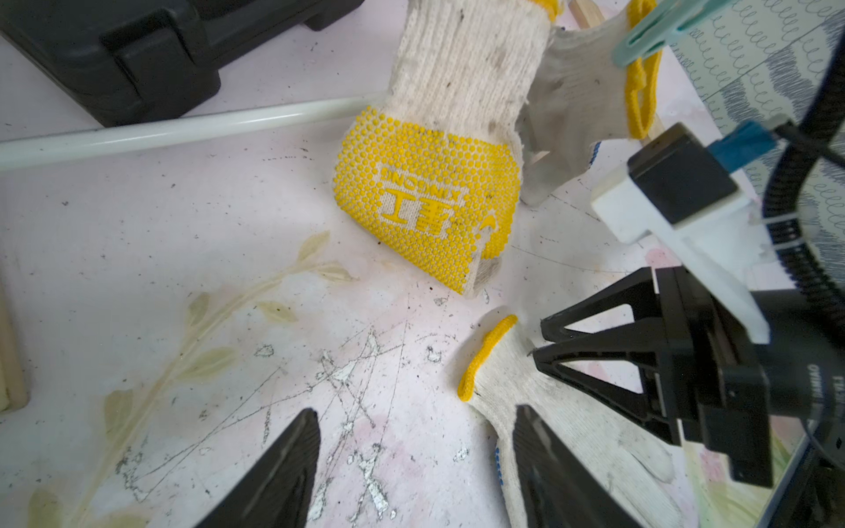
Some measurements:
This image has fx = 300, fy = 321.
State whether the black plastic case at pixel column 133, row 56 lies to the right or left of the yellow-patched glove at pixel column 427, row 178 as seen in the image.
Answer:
left
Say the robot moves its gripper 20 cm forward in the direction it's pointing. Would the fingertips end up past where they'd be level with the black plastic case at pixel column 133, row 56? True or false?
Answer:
true
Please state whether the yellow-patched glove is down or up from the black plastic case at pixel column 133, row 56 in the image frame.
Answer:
down
